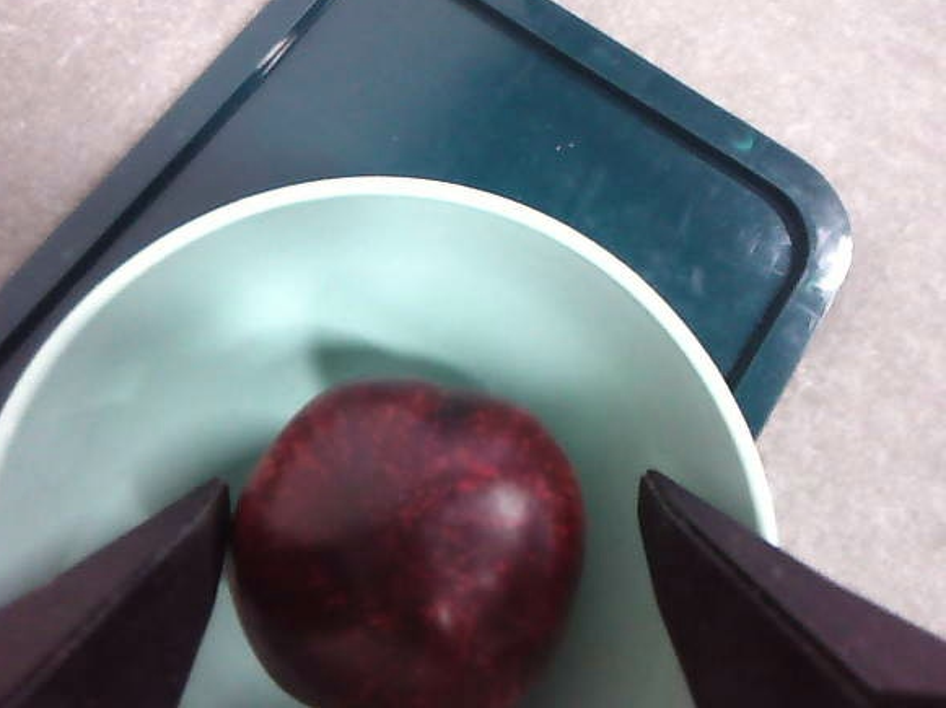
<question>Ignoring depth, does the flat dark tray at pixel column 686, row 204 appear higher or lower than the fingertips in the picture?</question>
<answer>Higher</answer>
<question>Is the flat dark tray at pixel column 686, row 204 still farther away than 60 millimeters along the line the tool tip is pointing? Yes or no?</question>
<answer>Yes</answer>
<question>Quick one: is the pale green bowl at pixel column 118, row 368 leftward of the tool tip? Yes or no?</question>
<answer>Yes</answer>
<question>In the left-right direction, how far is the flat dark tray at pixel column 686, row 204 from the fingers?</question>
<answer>64 millimeters right</answer>
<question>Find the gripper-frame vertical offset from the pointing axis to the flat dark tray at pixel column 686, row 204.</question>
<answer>31 millimeters up</answer>
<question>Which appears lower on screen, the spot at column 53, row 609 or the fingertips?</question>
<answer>The spot at column 53, row 609</answer>
